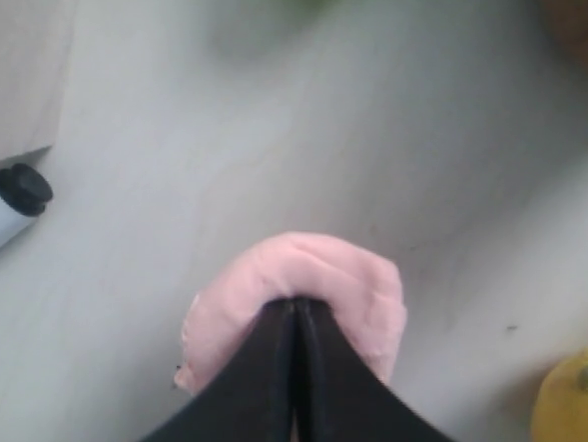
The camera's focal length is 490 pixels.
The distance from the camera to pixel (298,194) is 0.146 metres.
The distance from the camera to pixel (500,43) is 0.138 metres.
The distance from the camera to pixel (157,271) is 0.149 metres.
